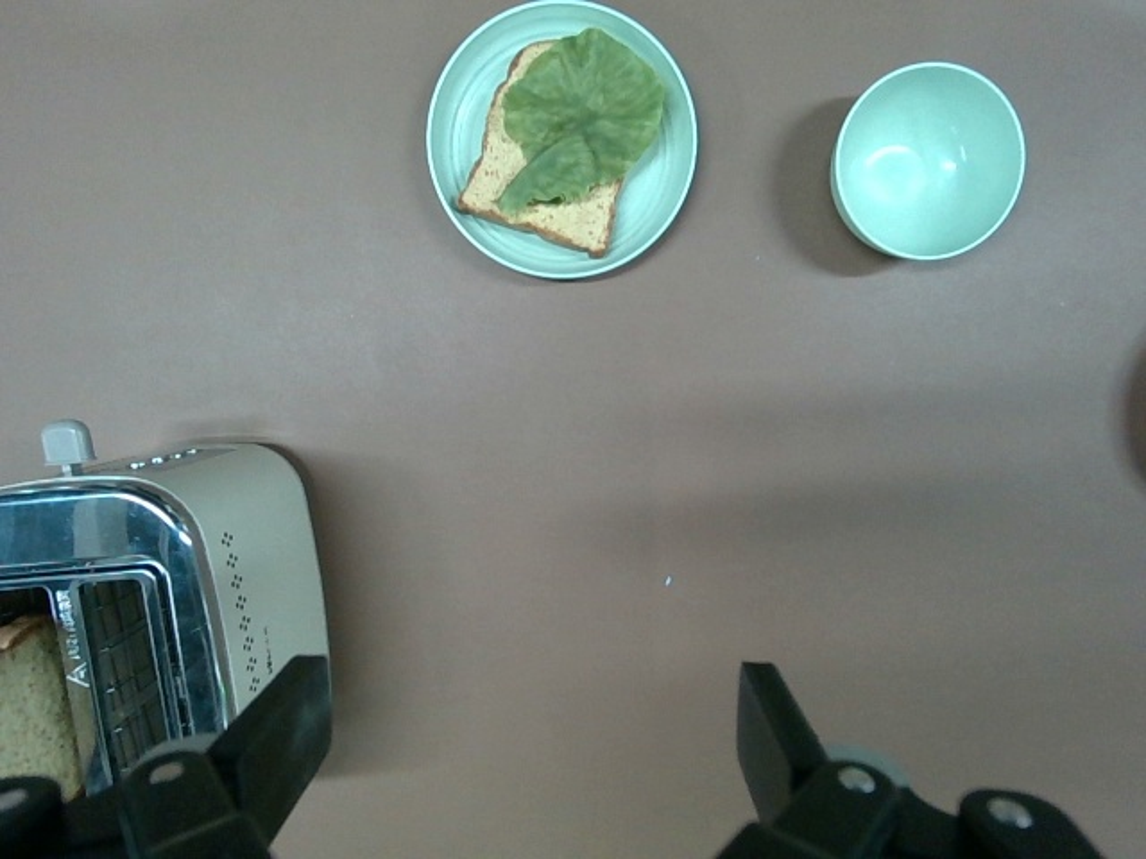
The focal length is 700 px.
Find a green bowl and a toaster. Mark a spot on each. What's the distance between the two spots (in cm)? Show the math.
Green bowl: pixel (928, 161), depth ~ 52.0 cm
Toaster: pixel (171, 609), depth ~ 38.6 cm
Gap in the image plane ~ 57.9 cm
Depth gap = 52.0 - 38.6 = 13.4 cm
Straight-line distance = sqrt(gap in the image plane**2 + depth gap**2) = sqrt(57.9**2 + 13.4**2) = 59.4 cm
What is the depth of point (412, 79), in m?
0.523
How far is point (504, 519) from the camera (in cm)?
56.1
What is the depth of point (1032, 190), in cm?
54.0
